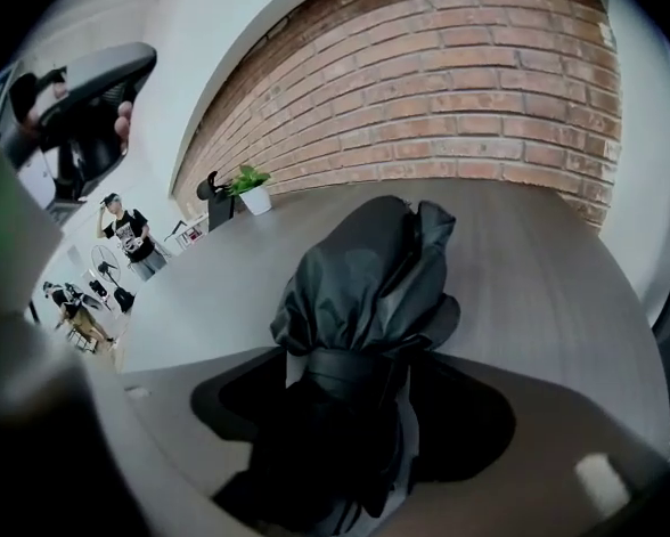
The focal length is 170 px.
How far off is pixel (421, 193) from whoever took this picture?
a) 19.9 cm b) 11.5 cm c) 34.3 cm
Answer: c
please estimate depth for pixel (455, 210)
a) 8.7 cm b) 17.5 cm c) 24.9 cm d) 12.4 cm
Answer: c
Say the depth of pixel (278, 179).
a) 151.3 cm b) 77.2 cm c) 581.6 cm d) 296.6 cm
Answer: b
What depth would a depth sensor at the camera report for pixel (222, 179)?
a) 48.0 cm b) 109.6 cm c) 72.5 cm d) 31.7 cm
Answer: b
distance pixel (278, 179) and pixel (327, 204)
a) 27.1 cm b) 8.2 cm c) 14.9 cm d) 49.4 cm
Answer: d
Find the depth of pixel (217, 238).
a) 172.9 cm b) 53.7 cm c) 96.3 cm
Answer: b
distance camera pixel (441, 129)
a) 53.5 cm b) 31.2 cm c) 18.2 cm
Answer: b
